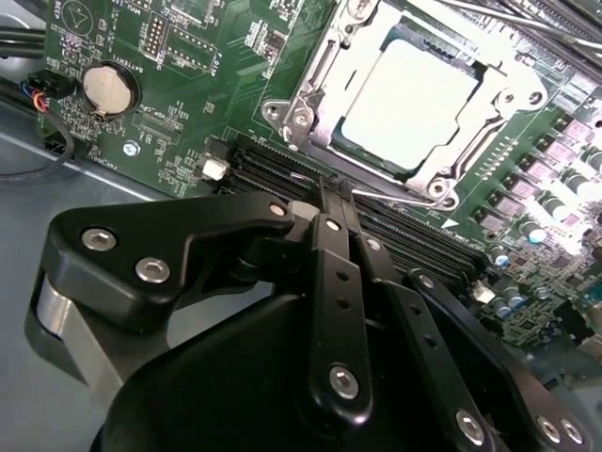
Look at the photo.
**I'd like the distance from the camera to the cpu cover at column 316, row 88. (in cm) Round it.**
Roughly 15cm from the viewpoint.

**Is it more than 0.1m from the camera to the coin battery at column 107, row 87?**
yes

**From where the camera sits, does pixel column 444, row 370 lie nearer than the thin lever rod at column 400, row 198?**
yes

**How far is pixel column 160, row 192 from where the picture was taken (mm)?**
Somewhere near 187mm.

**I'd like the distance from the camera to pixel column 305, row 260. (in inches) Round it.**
It's roughly 4in from the lens.

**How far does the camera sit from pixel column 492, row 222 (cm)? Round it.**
Depth: 18cm.

